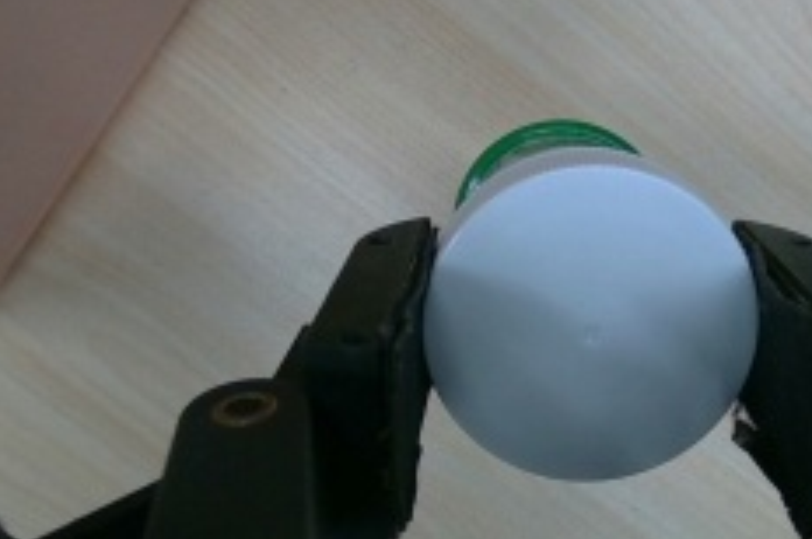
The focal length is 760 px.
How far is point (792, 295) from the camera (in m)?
0.084
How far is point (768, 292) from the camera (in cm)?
8.7
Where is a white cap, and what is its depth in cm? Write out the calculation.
Position in the image: (589, 313)
Endpoints: (470, 202), (703, 435)
Size in pixels = √((703 − 470)² + (435 − 202)²) = 330 px
Real size ≈ 3.9 cm
Depth = focal length × real size / size in pixels = 760 × 3.9 / 330 = 9.0 cm
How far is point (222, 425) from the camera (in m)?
0.066
